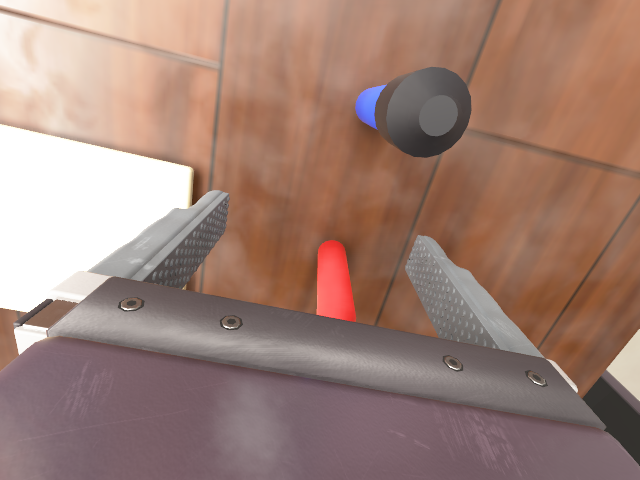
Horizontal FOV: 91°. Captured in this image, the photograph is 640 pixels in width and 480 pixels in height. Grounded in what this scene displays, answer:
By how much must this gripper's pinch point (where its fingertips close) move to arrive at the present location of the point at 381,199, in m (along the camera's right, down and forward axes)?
(0.040, -0.023, 0.024)

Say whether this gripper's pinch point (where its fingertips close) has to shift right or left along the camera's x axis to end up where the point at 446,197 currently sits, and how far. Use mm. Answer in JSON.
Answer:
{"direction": "right", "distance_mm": 84}

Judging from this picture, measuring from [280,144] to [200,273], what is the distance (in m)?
0.113

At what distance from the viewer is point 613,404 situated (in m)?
0.604

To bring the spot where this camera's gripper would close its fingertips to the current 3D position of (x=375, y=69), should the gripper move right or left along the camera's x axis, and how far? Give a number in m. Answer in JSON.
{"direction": "right", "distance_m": 0.031}

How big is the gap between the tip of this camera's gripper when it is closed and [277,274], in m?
0.066

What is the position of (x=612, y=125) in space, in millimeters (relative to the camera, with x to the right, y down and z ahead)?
(178, -70, 191)

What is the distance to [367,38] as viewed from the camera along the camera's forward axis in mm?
172

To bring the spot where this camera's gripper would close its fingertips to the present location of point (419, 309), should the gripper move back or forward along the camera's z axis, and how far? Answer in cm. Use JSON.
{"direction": "forward", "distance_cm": 6.1}

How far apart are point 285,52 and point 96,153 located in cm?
12.9

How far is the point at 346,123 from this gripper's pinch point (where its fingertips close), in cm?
6.8

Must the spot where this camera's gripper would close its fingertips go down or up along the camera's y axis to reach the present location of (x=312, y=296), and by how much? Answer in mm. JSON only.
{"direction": "down", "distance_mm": 48}

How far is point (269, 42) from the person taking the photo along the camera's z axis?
0.173 meters

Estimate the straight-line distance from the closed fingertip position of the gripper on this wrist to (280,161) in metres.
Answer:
0.055

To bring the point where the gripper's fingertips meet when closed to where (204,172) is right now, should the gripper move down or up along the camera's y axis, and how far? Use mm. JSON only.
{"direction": "up", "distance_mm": 39}

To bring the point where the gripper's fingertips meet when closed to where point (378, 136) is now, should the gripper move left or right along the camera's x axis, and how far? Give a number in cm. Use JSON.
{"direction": "right", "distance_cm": 3.5}

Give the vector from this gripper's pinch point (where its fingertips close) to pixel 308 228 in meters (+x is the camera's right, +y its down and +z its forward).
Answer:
(-0.009, -0.004, 0.033)

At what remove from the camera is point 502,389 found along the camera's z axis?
6.7 centimetres

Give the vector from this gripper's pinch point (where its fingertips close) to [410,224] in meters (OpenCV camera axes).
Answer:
(0.062, -0.006, 0.032)

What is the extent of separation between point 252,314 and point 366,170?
0.499 ft
